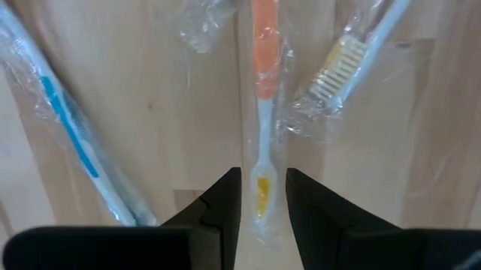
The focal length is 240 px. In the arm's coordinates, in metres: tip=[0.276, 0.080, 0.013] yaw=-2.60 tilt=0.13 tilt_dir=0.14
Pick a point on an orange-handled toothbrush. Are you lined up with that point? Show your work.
Orange-handled toothbrush: at (261, 112)
Spot straight below the gripper: (265, 155)
Offset right in the picture ≈ -0.003 m
Offset up in the picture ≈ 0.024 m
Picture right, in the arm's axes = (cos(yaw), sin(yaw)) = (cos(-2.60), sin(-2.60)) = (-0.857, -0.516)
Picture up, in the arm's axes = (-sin(yaw), cos(yaw)) = (0.516, -0.857)
Move = offset right × picture right + offset up × picture up = -0.003 × (-0.857, -0.516) + 0.024 × (0.516, -0.857) = (0.015, -0.019) m
Goal = tip + move = (0.276, 0.080) + (0.015, -0.019) = (0.291, 0.061) m
Distance to move = √(0.015² + (-0.019)²) = 0.024 m
Lined up (within 0.02 m)? 0.024 ≥ 0.02, so no
